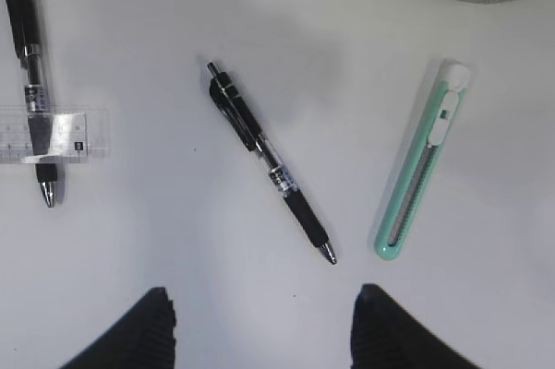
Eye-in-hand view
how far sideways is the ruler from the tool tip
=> Left 14.8 cm.
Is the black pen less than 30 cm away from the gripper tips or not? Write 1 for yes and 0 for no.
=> 1
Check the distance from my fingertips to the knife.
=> 19.6 cm.
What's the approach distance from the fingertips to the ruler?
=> 16.7 cm.
